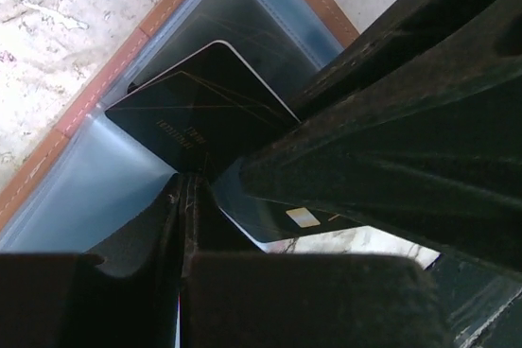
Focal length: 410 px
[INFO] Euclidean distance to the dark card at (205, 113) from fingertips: 0.040 meters.
